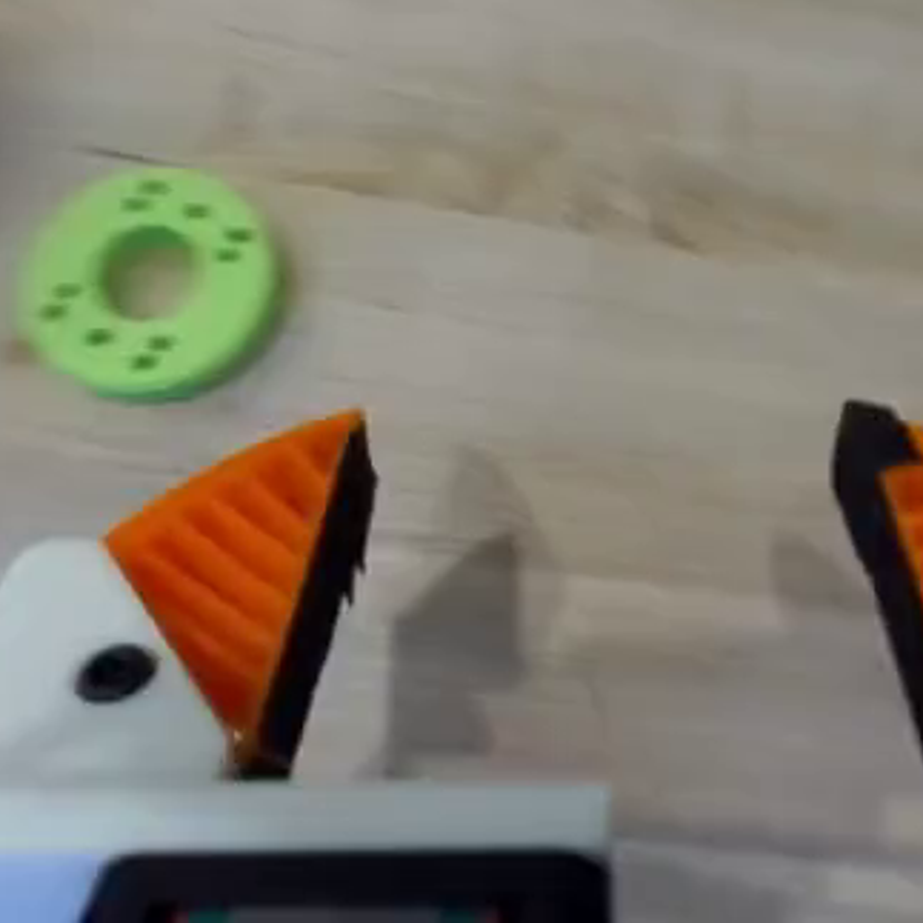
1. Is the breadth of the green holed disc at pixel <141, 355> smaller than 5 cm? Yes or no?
no
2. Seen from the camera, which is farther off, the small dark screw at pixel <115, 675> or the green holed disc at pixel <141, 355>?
green holed disc
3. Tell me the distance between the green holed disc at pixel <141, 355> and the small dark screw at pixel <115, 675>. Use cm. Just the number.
25.2
